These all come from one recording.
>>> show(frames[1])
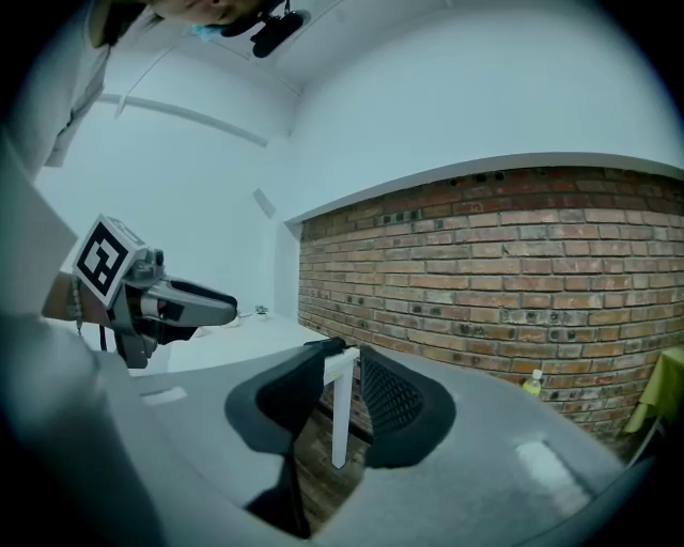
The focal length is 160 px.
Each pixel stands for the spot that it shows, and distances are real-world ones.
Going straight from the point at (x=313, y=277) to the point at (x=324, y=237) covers 28cm.
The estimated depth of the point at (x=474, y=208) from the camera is 49cm.
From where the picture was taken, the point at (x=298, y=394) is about 7cm away.
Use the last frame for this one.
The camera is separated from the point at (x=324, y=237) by 103cm.
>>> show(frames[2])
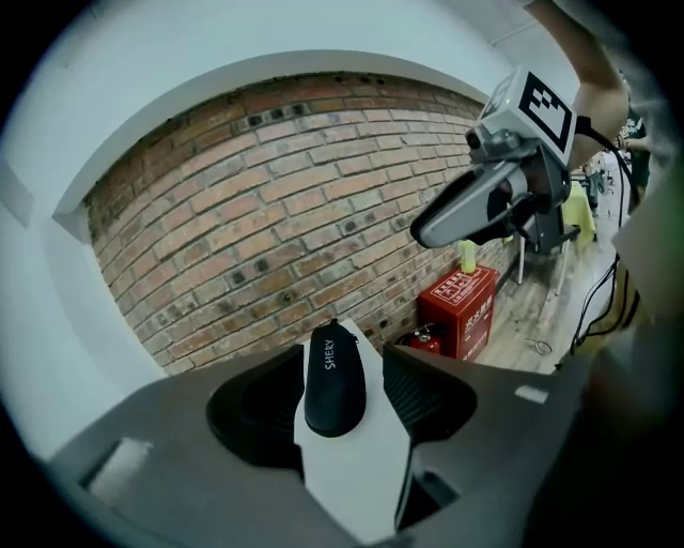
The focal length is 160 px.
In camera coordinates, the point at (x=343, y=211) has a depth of 47cm.
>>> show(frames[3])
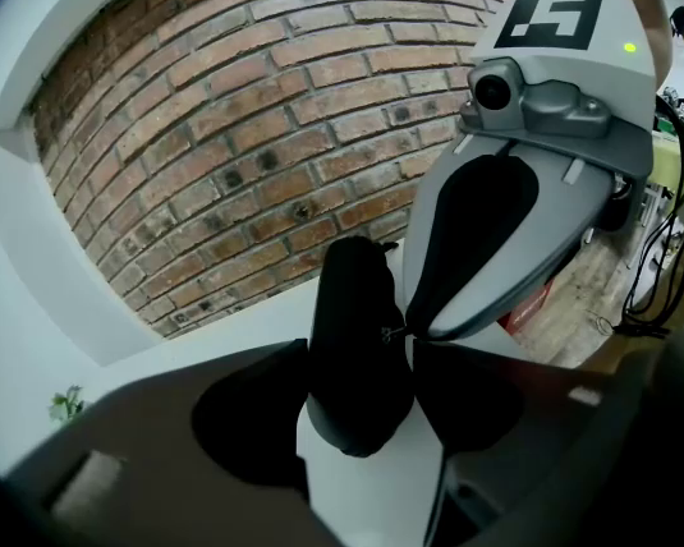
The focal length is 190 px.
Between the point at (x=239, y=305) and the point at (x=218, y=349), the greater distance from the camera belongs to the point at (x=239, y=305).
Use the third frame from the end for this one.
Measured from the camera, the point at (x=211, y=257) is 85cm away.
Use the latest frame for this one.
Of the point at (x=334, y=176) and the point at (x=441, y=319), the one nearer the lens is the point at (x=441, y=319).
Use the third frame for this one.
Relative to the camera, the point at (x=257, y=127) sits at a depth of 28cm.
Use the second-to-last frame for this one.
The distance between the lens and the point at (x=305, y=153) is 40cm.
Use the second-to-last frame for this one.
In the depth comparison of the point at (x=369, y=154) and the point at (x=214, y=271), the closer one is the point at (x=214, y=271).
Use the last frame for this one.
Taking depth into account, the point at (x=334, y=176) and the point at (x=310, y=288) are 24cm apart.
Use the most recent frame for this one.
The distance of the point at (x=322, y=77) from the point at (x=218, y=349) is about 46cm.
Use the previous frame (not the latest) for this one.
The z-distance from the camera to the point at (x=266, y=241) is 41cm.
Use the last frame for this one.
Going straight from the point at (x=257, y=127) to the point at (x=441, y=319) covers 39cm.
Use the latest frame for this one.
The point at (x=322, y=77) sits 24cm from the camera.
